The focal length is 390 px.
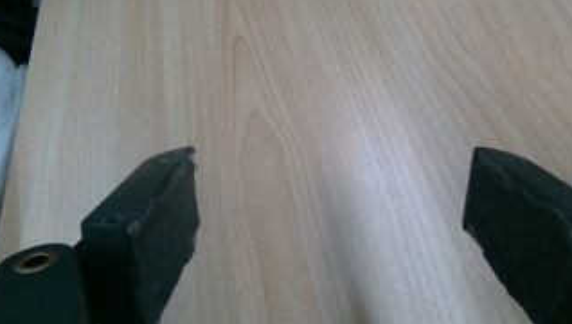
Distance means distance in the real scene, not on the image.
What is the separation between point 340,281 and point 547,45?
0.184m

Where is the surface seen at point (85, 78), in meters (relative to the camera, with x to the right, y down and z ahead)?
(-0.115, -0.048, 0.225)

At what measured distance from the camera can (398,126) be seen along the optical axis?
0.651ft

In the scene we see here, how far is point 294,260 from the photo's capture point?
16.9 cm

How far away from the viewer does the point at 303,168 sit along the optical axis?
0.190 metres

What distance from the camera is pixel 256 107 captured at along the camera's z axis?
20.8cm

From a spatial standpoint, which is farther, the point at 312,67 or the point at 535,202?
the point at 312,67

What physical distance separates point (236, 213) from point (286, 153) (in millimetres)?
38

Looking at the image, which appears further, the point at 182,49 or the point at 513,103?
the point at 182,49

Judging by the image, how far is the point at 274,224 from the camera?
0.582 ft

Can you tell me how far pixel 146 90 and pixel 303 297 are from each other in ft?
0.456

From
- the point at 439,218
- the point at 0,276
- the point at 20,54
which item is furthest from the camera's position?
the point at 20,54

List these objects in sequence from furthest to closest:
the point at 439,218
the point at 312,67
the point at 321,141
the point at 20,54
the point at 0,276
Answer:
the point at 20,54 → the point at 312,67 → the point at 321,141 → the point at 439,218 → the point at 0,276

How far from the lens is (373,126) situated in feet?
0.653

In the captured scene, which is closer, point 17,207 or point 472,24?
point 17,207

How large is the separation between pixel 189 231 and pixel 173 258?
1.0 centimetres

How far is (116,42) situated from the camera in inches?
9.34

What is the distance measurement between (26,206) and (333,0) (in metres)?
0.206

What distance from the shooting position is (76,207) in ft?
0.611

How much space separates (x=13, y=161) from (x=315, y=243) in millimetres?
159

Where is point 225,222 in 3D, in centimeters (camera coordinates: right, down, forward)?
(-2.7, 2.7, 17.9)

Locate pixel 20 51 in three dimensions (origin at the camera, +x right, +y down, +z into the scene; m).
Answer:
(-0.184, -0.077, 0.273)

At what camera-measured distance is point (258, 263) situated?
0.169 m
